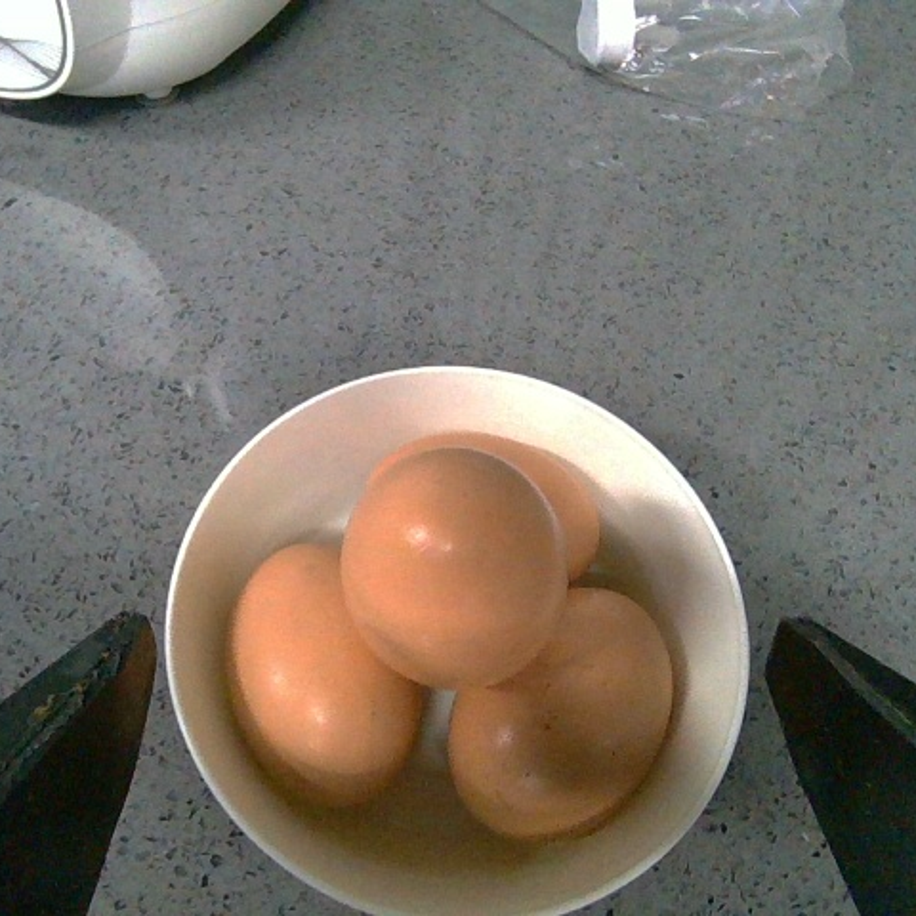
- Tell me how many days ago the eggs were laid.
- Can't tell from the photo
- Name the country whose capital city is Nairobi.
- Nairobi is the capital city of Kenya.
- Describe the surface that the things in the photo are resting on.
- A grey speckled countertop
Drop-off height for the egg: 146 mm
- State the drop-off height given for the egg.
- 146 mm
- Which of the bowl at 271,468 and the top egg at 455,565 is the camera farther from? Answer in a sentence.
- Depth comparison of the bowl at 271,468 and the top egg at 455,565: the farther is the bowl.
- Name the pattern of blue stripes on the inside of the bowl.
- The inside of the bowl has no blue stripes; it is a plain off-white.
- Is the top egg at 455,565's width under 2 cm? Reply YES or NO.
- NO
